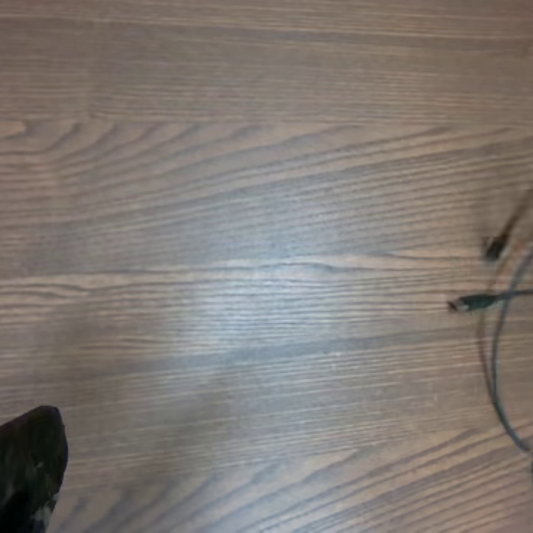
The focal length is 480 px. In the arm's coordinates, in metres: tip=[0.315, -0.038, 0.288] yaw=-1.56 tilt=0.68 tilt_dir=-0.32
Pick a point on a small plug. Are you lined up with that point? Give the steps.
Small plug: pixel (473, 302)
Going straight down, the gripper lands at: (210, 374)
Gap right in the image ≈ 0.237 m
Gap up in the image ≈ 0.064 m
Image right, in the arm's axes = (cos(yaw), sin(yaw)) = (cos(-1.56), sin(-1.56)) = (0.011, -1.000)
Image up, in the arm's axes = (-sin(yaw), cos(yaw)) = (1.000, 0.011)
Move = gap right × image right + gap up × image up = 0.237 × (0.011, -1.000) + 0.064 × (1.000, 0.011) = (0.067, -0.236) m
Target = tip + move = (0.315, -0.038) + (0.067, -0.236) = (0.382, -0.274) m
Distance to move = √(0.067² + (-0.236)²) = 0.245 m
Lined up (within 0.02 m)? 0.245 ≥ 0.02, so no
